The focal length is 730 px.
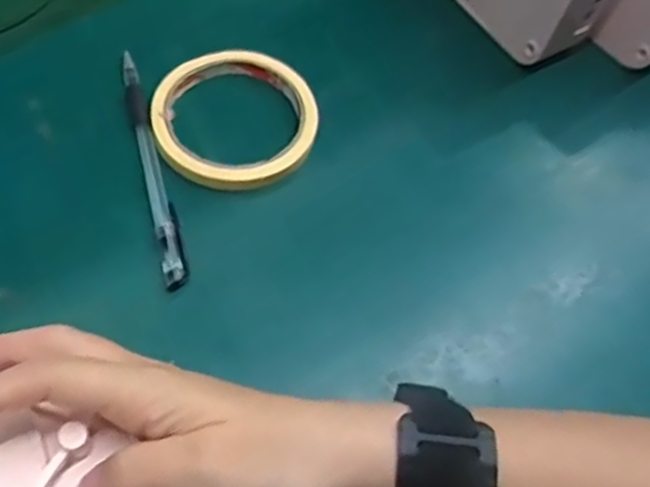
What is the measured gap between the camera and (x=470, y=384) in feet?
1.16

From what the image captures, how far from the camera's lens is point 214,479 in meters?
0.24

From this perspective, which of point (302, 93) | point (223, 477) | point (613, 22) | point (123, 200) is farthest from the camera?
point (613, 22)

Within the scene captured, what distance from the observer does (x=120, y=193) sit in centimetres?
37.1

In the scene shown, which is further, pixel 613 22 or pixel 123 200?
pixel 613 22

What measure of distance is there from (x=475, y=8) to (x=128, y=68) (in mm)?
228

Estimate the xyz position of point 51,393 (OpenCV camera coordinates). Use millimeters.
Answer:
(-94, 51, 246)

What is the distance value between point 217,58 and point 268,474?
25.3 cm

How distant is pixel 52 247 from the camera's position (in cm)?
35.4

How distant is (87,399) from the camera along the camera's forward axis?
24.9cm

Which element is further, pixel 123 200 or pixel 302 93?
pixel 302 93

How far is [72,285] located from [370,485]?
0.572ft

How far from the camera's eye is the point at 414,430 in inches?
10.87

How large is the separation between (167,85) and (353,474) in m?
0.24

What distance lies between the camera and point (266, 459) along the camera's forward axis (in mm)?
253

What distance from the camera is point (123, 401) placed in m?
0.25

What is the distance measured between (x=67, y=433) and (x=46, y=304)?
103 millimetres

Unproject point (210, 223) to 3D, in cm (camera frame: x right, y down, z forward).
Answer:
(-6.0, -1.1, 37.5)

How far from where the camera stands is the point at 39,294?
0.34 meters

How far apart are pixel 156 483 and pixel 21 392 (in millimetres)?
55

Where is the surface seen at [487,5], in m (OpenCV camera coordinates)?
(0.102, -0.152, 0.466)

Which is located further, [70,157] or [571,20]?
[571,20]

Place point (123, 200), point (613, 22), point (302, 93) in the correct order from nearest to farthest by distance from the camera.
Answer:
point (123, 200), point (302, 93), point (613, 22)
